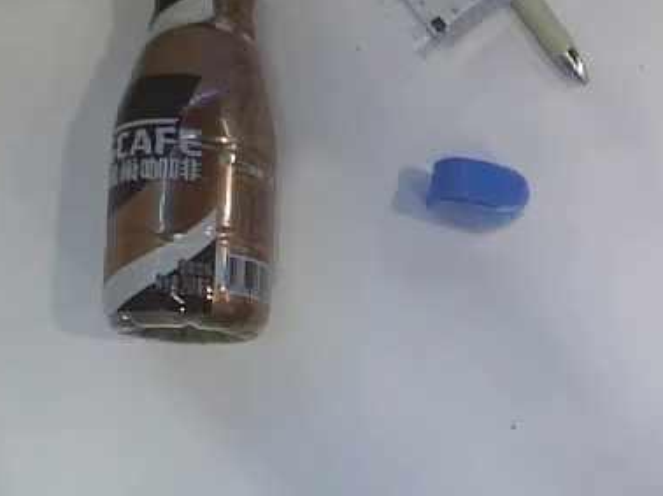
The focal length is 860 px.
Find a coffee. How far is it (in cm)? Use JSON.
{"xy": [188, 179], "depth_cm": 29.1}
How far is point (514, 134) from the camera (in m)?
0.377
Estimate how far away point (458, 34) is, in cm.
37.4
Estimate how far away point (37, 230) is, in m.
0.336
